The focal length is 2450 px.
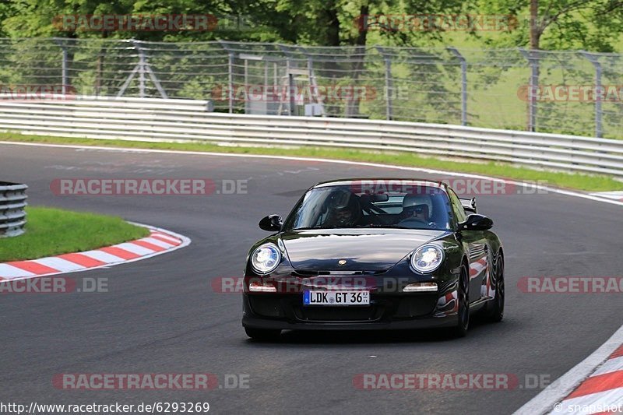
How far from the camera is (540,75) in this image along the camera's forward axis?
51719mm

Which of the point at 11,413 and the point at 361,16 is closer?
the point at 11,413

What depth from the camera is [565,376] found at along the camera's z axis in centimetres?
1449

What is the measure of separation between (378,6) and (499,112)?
20.3 m

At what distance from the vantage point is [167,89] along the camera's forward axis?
214 feet

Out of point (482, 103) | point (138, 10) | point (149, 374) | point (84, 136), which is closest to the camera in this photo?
point (149, 374)

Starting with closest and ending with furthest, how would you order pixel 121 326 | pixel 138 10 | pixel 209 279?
pixel 121 326 < pixel 209 279 < pixel 138 10

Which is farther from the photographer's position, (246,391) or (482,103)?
(482,103)

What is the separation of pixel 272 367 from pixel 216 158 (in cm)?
4168

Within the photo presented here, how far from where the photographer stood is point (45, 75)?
67937mm

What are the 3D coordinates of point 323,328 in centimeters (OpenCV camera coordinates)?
(8, 85, 1717)

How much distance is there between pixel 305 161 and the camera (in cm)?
5525

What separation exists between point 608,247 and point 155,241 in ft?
21.7

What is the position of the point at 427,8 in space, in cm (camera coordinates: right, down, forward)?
(371, -634, 7787)

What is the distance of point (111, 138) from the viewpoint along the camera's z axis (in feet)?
211

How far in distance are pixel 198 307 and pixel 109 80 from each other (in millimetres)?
45327

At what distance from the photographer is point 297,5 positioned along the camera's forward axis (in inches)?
3061

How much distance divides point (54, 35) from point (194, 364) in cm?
6380

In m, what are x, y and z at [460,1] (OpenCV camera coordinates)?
(4.86, -6.70, 79.75)

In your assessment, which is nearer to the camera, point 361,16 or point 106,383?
point 106,383

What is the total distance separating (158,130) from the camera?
63375mm

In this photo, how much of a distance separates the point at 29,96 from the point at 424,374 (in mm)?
52904

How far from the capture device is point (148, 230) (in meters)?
35.8
